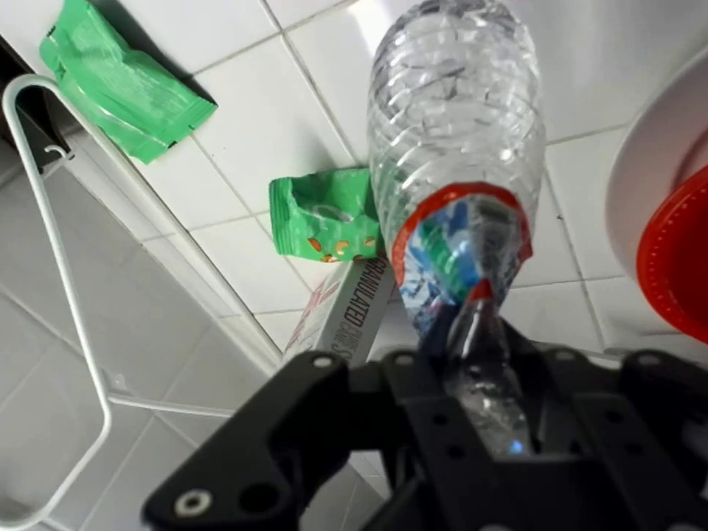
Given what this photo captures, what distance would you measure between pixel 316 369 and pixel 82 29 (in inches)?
12.42

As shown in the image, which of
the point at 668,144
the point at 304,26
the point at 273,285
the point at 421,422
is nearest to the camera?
the point at 421,422

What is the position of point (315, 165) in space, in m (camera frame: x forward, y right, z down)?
(0.372, -0.026, -0.069)

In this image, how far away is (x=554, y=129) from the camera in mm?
295

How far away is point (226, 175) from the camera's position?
41.0 centimetres

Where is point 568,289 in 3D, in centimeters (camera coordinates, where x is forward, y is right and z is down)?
(37.5, 15.1, 1.7)

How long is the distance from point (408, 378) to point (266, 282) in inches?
15.12

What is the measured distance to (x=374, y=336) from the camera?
14.90 inches

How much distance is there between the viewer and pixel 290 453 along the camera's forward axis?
0.10 metres

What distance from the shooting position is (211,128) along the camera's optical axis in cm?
38.1

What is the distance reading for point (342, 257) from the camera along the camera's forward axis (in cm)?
39.7

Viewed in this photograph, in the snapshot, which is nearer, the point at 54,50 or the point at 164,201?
the point at 54,50

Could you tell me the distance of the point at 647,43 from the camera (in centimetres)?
24.9

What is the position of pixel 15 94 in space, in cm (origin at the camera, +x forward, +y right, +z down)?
(37.0, -22.7, -11.5)

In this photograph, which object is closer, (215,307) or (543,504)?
(543,504)

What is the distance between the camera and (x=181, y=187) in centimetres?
43.7

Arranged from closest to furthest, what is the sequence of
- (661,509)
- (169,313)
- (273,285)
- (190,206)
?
1. (661,509)
2. (190,206)
3. (273,285)
4. (169,313)

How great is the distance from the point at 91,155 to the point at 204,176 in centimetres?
10.2

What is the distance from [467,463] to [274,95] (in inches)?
11.83

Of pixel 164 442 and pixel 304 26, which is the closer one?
pixel 304 26

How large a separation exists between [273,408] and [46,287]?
1.339 feet

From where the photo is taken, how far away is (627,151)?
26.5 centimetres
